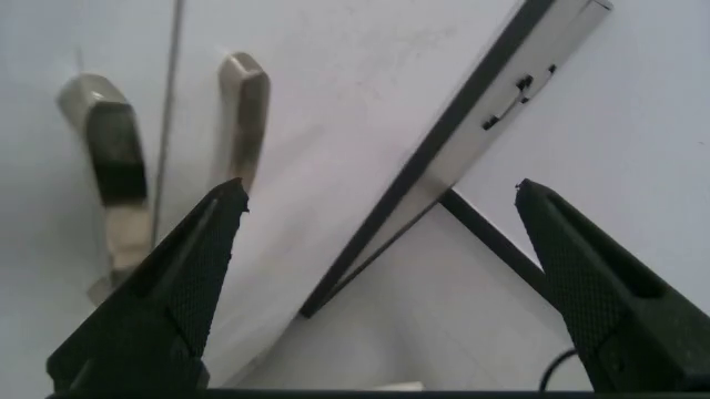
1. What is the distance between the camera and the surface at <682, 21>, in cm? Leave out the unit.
67.6
